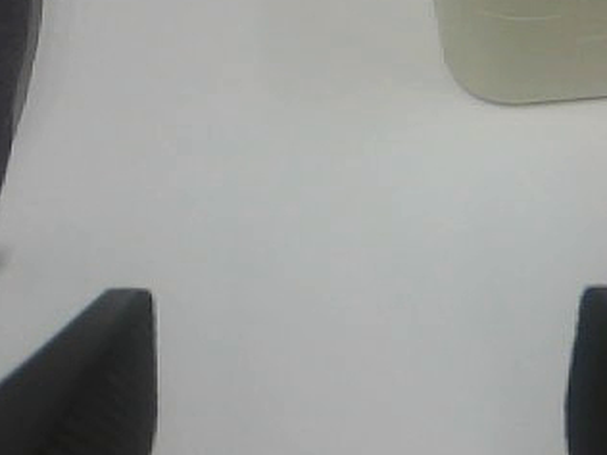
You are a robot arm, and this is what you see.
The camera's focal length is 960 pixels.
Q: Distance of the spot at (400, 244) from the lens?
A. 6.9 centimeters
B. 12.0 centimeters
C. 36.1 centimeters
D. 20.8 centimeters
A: C
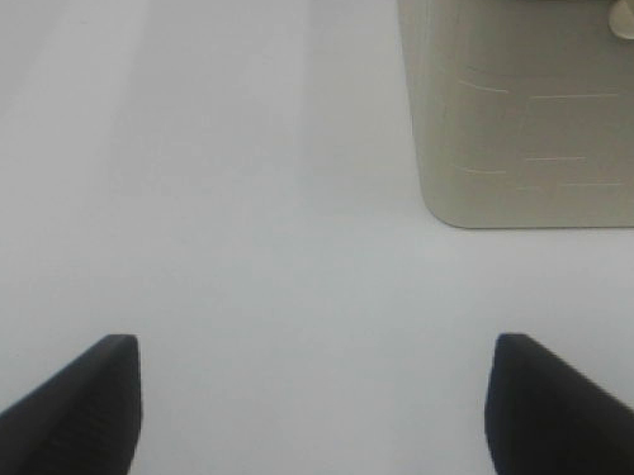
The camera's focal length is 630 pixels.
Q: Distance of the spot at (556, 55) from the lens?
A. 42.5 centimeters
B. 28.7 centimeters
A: B
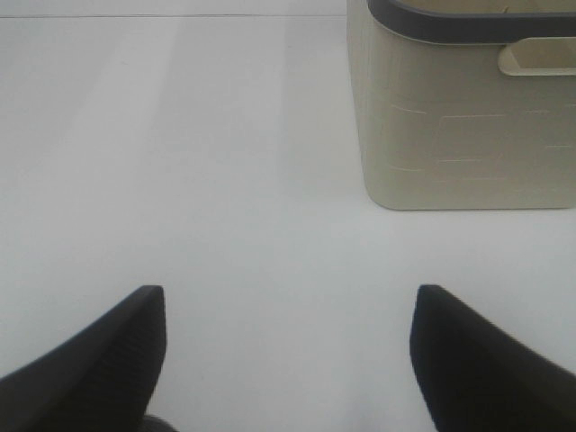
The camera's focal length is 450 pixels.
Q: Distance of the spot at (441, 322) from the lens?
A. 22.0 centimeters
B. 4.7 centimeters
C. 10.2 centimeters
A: C
